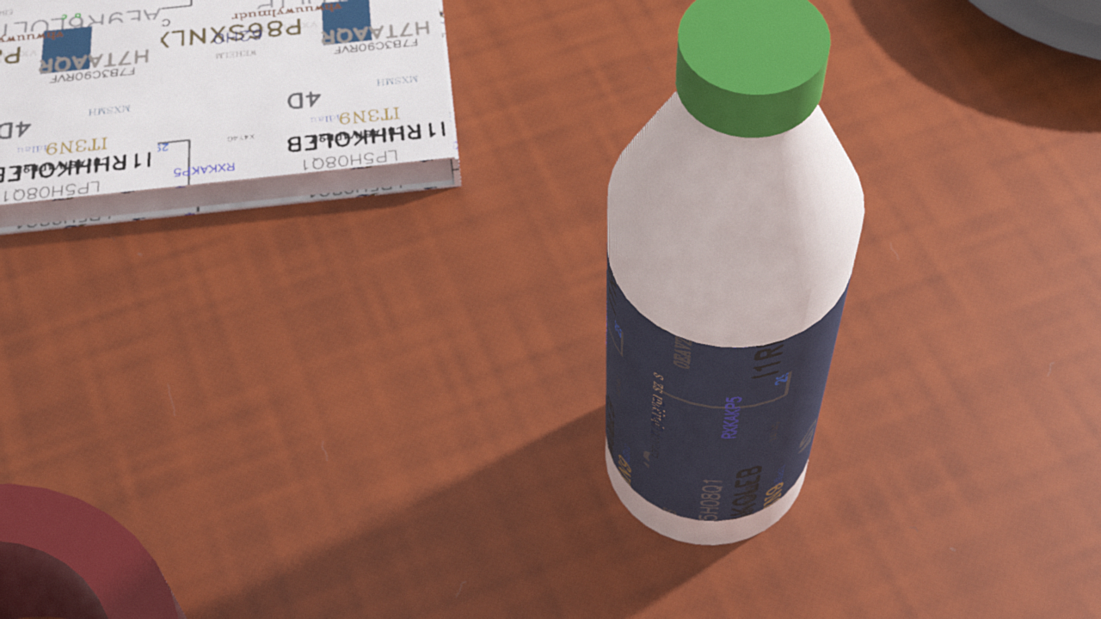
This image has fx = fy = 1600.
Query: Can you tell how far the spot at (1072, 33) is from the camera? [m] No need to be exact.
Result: 0.53
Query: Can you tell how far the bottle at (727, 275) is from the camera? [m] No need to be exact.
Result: 0.34
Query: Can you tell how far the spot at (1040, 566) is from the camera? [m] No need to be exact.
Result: 0.44
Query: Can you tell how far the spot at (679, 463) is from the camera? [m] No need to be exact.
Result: 0.41
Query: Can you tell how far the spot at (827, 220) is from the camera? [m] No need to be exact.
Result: 0.34
